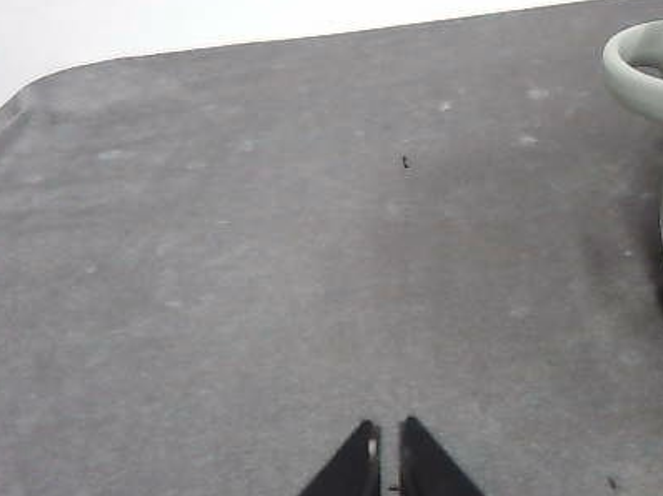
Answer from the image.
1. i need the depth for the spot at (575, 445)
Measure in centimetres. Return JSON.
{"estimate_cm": 26.2}
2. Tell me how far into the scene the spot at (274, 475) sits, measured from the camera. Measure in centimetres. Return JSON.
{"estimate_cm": 27.8}
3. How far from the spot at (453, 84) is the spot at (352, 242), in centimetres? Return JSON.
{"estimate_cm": 22.4}
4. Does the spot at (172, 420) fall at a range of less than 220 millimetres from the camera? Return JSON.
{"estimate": false}
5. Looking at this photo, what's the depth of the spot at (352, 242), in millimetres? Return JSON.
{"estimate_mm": 405}
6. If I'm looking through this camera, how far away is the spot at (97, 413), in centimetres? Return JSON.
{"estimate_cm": 32.4}
